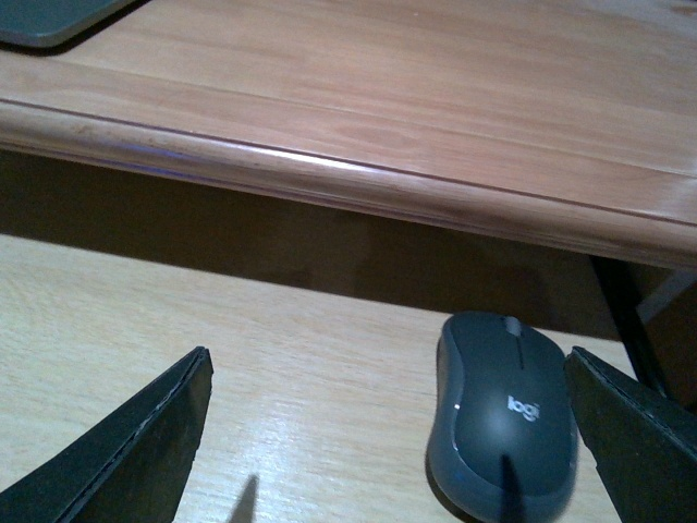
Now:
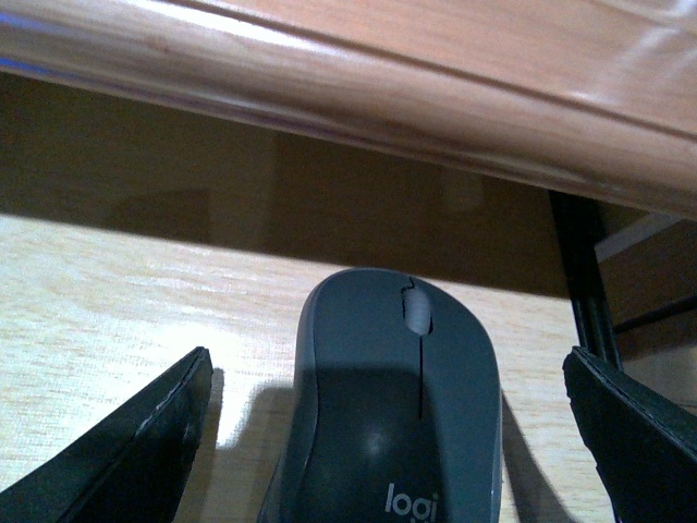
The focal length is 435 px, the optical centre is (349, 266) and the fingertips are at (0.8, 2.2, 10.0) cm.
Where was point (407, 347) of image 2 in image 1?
[510, 340]
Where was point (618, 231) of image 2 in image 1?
[650, 293]
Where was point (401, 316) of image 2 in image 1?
[504, 328]
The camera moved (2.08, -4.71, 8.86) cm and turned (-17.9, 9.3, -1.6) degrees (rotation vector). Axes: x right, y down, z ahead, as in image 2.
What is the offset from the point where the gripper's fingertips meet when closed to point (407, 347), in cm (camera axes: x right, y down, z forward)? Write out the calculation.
Match in image 1: (510, 340)
Lens distortion: small
Without the rotation = (510, 340) rotated by (17.9, -9.3, 1.6) degrees = (432, 206)
Disparity in y = 206 − 347 = -141 px
Pixels from centre = 206 − 266 = -60 px
Depth = (focal length × move down − pixels from centre × move ahead) ÷ disparity = (435 × (-4.71) − (-60) × 8.86) ÷ (-141) = (-2048.85 − (-531.6)) ÷ (-141) = -1517.25 ÷ (-141) = 10.8 cm
Right of the camera = (x − centre x) × depth ÷ focal length = (407 − 349) × 10.8 ÷ 435 = 1.4 cm
Down from the camera = (y − centre y) × depth ÷ focal length = (347 − 266) × 10.8 ÷ 435 = 2.0 cm
From the fingertips = (right, down, depth) − fingertips = (1.4, 2.0, 10.8) − (0.8, 2.2, 10.0) = (0.6, -0.2, 0.8) cm
Between the fingers? maybe
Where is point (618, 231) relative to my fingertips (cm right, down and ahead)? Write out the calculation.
Match in image 1: (650, 293)
Lens distortion: small
Without the rotation = (650, 293) rotated by (17.9, -9.3, 1.6) degrees = (562, 165)
Disparity in y = 165 − 231 = -66 px
Pixels from centre = 165 − 266 = -101 px
Depth = (focal length × move down − pixels from centre × move ahead) ÷ disparity = (435 × (-4.71) − (-101) × 8.86) ÷ (-66) = (-2048.85 − (-894.86)) ÷ (-66) = -1153.99 ÷ (-66) = 17.5 cm
Right of the camera = (x − centre x) × depth ÷ focal length = (618 − 349) × 17.5 ÷ 435 = 10.8 cm
Down from the camera = (y − centre y) × depth ÷ focal length = (231 − 266) × 17.5 ÷ 435 = -1.4 cm
From the fingertips = (right, down, depth) − fingertips = (10.8, -1.4, 17.5) − (0.8, 2.2, 10.0) = (10.0, -3.6, 7.5) cm
Between the fingers? no
